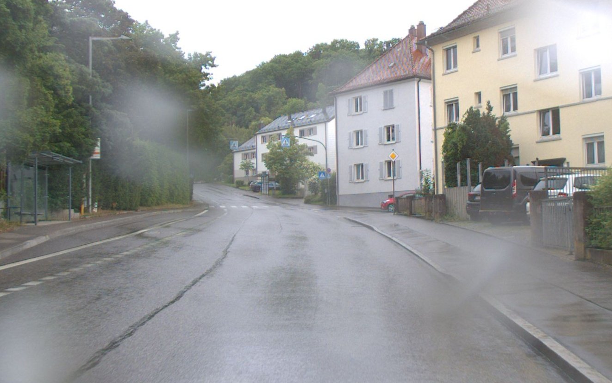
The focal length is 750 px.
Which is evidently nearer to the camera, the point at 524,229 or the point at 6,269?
the point at 6,269

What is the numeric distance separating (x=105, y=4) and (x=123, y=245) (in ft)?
79.9

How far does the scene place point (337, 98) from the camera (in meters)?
65.5

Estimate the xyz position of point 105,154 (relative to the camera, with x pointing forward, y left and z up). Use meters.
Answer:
(37.02, 9.83, 1.74)

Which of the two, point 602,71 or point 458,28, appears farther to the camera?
point 458,28

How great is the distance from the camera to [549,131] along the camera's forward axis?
35804 millimetres

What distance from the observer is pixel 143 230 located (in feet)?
87.7

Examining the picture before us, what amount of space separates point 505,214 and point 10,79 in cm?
1486

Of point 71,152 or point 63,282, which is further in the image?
point 71,152

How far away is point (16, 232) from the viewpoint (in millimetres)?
22392

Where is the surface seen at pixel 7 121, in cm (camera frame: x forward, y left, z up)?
(1866, 734, 166)

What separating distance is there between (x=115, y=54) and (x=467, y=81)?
18.7m

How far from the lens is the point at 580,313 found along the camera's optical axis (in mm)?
7959

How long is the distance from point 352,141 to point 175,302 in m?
54.7

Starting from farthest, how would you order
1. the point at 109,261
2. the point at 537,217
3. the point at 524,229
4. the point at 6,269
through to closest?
the point at 524,229 → the point at 537,217 → the point at 109,261 → the point at 6,269

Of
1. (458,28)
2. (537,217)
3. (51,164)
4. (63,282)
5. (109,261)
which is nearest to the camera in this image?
(63,282)

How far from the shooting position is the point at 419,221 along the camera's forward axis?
2846 centimetres

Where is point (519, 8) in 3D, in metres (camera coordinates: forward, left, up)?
(34.88, -10.12, 8.25)

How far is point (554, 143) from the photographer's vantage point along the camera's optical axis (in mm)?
33782

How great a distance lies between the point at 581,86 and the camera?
32650mm

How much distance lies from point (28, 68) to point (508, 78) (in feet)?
76.8

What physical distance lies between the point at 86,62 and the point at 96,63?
1262mm

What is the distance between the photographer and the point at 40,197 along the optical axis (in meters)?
30.9
